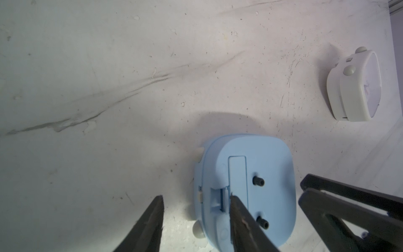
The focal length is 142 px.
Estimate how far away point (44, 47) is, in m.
0.101
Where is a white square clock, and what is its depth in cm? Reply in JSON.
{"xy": [353, 86], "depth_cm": 19.9}
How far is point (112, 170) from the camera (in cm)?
11.0
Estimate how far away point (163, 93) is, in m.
0.131
